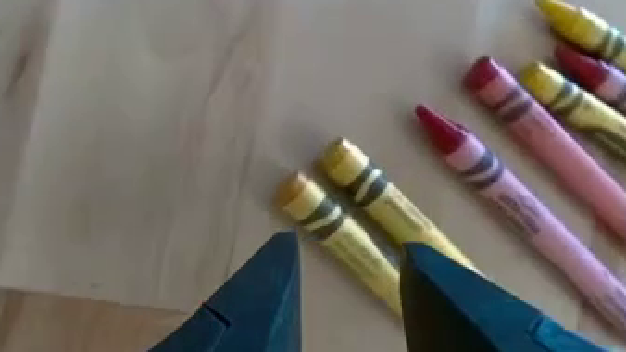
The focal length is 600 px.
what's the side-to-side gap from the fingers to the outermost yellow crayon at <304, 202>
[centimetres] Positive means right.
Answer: -1.2
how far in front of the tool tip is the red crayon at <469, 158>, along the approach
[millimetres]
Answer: 34
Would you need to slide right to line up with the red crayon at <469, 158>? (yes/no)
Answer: Yes
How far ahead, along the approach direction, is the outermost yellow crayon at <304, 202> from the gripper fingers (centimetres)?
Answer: 2.3
